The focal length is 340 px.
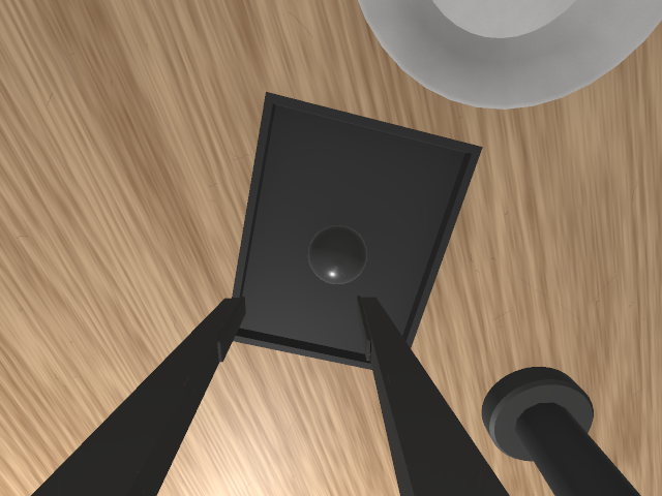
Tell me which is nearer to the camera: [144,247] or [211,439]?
[144,247]

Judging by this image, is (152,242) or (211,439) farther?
(211,439)

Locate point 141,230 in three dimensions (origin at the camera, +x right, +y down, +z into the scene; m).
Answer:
(-0.149, -0.013, 0.270)

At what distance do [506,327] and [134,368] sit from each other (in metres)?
0.328

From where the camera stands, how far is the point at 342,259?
0.747 feet

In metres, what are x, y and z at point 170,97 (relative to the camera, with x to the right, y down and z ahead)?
(-0.113, -0.105, 0.240)

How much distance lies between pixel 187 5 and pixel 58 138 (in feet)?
0.437

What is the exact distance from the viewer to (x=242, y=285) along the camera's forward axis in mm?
272

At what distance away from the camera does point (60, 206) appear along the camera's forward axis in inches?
10.39

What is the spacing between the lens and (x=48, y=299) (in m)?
0.288

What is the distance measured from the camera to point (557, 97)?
0.219m

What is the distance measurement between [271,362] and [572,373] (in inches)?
10.58

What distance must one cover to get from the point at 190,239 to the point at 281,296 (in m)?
0.085

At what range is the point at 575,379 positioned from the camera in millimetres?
309

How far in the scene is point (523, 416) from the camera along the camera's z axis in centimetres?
29.2

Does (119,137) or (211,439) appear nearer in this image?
(119,137)

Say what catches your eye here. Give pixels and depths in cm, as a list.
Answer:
- tray [358,192]: 25.6 cm

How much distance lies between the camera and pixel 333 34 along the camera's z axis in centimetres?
22.8
